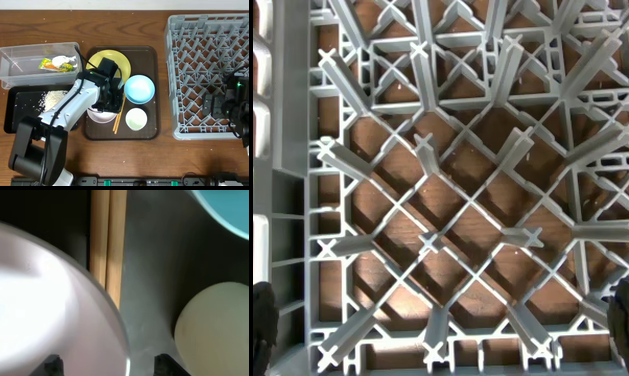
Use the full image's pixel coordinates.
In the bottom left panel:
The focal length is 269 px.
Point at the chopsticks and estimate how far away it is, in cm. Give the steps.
Location: (110, 207)
Opposite edges: (90, 215), (125, 216)
Span in the image = √((125 − 90)² + (216 − 215)²) = 35 px
Real span ≈ 1.6 cm
Distance from the camera = focal length × real span ÷ span in the image = 269 × 1.6 ÷ 35 = 12.3 cm
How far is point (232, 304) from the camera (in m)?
0.132
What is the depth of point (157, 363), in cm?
8.9
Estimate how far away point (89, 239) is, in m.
0.123
